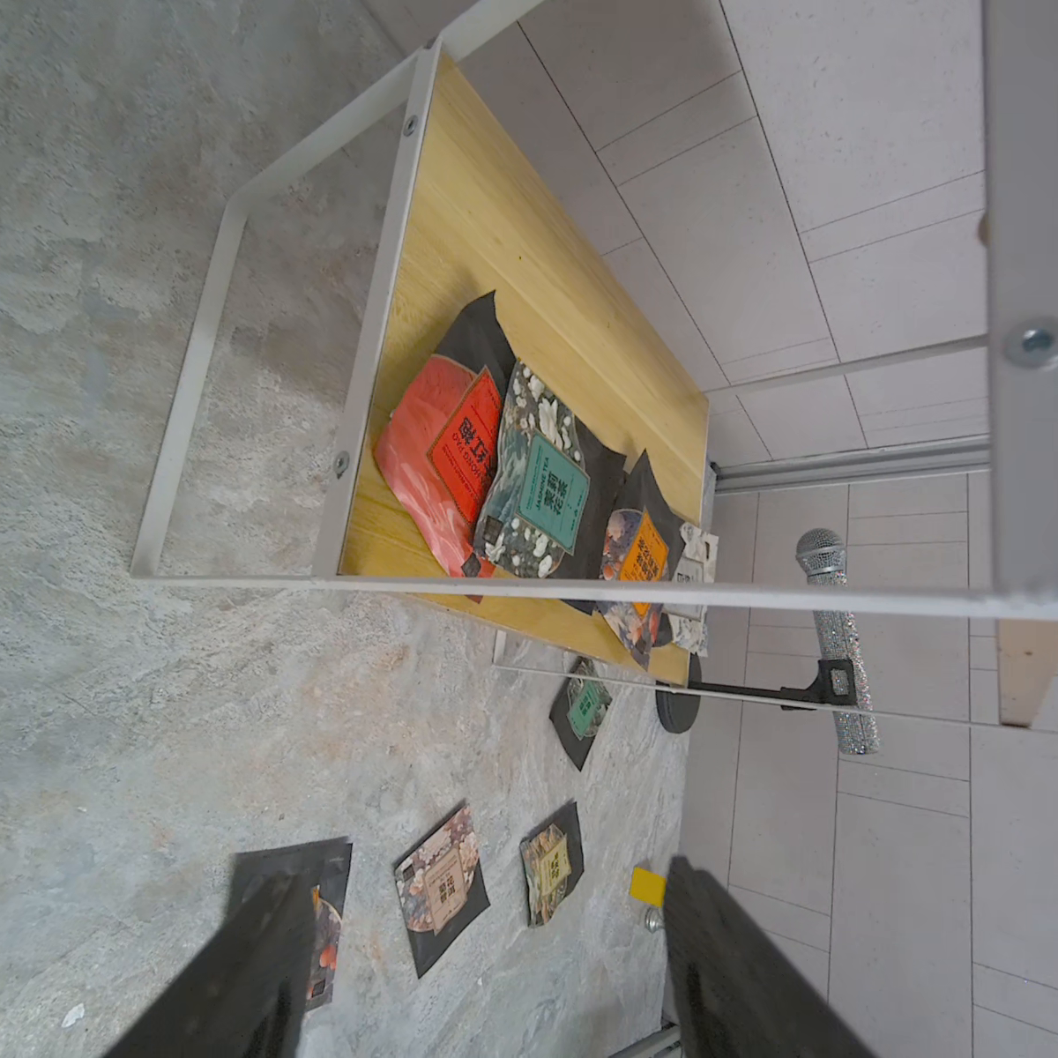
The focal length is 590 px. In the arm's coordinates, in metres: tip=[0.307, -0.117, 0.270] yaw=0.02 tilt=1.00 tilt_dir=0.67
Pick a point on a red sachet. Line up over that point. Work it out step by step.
Red sachet: pixel (441, 458)
Spot straight below the gripper: (32, 710)
Error right in the picture ≈ 0.076 m
Error up in the picture ≈ 0.092 m
Picture right, in the arm's axes = (cos(yaw), sin(yaw)) = (cos(0.02), sin(0.02)) = (1.000, 0.020)
Picture up, in the arm's axes = (-sin(yaw), cos(yaw)) = (-0.020, 1.000)
Move = error right × picture right + error up × picture up = 0.076 × (1.000, 0.020) + 0.092 × (-0.020, 1.000) = (0.074, 0.094) m
New position = tip + move = (0.307, -0.117) + (0.074, 0.094) = (0.381, -0.023) m
Length of the move = √(0.074² + 0.094²) = 0.120 m
Lined up before the move (within 0.02 m)? 0.120 ≥ 0.02, so no
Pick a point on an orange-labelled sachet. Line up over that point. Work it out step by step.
Orange-labelled sachet: pixel (642, 558)
Spot straight below the gripper: (32, 710)
Error right in the picture ≈ 0.227 m
Error up in the picture ≈ 0.063 m
Picture right, in the arm's axes = (cos(yaw), sin(yaw)) = (cos(0.02), sin(0.02)) = (1.000, 0.020)
Picture up, in the arm's axes = (-sin(yaw), cos(yaw)) = (-0.020, 1.000)
Move = error right × picture right + error up × picture up = 0.227 × (1.000, 0.020) + 0.063 × (-0.020, 1.000) = (0.226, 0.068) m
New position = tip + move = (0.307, -0.117) + (0.226, 0.068) = (0.533, -0.049) m
Length of the move = √(0.226² + 0.068²) = 0.236 m
Lined up before the move (within 0.02 m)? 0.236 ≥ 0.02, so no
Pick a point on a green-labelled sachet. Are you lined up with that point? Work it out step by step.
Green-labelled sachet: pixel (541, 484)
Spot straight below the gripper: (32, 710)
Error right in the picture ≈ 0.129 m
Error up in the picture ≈ 0.089 m
Picture right, in the arm's axes = (cos(yaw), sin(yaw)) = (cos(0.02), sin(0.02)) = (1.000, 0.020)
Picture up, in the arm's axes = (-sin(yaw), cos(yaw)) = (-0.020, 1.000)
Move = error right × picture right + error up × picture up = 0.129 × (1.000, 0.020) + 0.089 × (-0.020, 1.000) = (0.127, 0.092) m
New position = tip + move = (0.307, -0.117) + (0.127, 0.092) = (0.434, -0.025) m
Length of the move = √(0.127² + 0.092²) = 0.157 m
Lined up (within 0.02 m)? 0.157 ≥ 0.02, so no
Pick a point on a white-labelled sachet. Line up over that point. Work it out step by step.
White-labelled sachet: pixel (693, 560)
Spot straight below the gripper: (32, 710)
Error right in the picture ≈ 0.300 m
Error up in the picture ≈ 0.066 m
Picture right, in the arm's axes = (cos(yaw), sin(yaw)) = (cos(0.02), sin(0.02)) = (1.000, 0.020)
Picture up, in the arm's axes = (-sin(yaw), cos(yaw)) = (-0.020, 1.000)
Move = error right × picture right + error up × picture up = 0.300 × (1.000, 0.020) + 0.066 × (-0.020, 1.000) = (0.299, 0.072) m
New position = tip + move = (0.307, -0.117) + (0.299, 0.072) = (0.606, -0.045) m
Length of the move = √(0.299² + 0.072²) = 0.308 m
Lined up before the move (within 0.02 m)? 0.308 ≥ 0.02, so no
